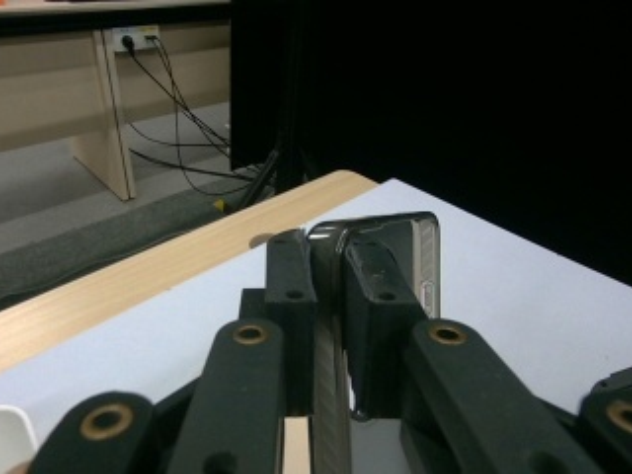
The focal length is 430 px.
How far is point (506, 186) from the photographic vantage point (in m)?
1.08

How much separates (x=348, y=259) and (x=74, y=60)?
1.59 meters

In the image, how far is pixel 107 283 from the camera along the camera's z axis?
454 millimetres

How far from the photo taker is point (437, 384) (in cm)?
6.2

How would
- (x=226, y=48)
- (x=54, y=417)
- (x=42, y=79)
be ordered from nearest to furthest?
(x=54, y=417) < (x=42, y=79) < (x=226, y=48)

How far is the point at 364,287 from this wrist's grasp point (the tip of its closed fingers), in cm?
3.2

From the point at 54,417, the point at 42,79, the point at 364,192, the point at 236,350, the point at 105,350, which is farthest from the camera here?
the point at 42,79

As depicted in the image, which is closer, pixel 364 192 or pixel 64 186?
pixel 364 192

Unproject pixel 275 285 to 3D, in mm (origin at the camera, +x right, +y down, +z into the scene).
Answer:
(-8, 9, 83)

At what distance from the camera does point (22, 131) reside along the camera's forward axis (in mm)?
1334

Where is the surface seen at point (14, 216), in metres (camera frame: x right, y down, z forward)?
(-1.182, -0.081, 1.583)

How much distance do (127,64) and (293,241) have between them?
5.333 feet

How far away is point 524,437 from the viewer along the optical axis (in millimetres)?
52

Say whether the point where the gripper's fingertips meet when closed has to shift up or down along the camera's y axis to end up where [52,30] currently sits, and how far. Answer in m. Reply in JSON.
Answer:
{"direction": "up", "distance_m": 0.475}

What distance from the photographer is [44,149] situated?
6.739ft

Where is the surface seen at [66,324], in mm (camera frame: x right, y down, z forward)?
(-247, 87, 404)

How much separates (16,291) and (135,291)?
112.1 centimetres

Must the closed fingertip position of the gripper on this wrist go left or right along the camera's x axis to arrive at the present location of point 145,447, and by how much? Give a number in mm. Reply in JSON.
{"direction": "left", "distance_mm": 24}

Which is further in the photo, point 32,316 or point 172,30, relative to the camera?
point 172,30

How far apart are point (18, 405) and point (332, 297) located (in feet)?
1.09

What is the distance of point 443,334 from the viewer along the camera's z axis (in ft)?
0.24

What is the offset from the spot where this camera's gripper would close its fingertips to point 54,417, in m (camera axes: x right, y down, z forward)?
(-0.199, 0.130, 0.193)

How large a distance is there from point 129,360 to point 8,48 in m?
1.32

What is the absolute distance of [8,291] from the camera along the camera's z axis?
50.05 inches

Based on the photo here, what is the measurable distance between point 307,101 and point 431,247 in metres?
1.40

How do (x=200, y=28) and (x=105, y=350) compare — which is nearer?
(x=105, y=350)

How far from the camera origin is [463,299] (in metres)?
0.47
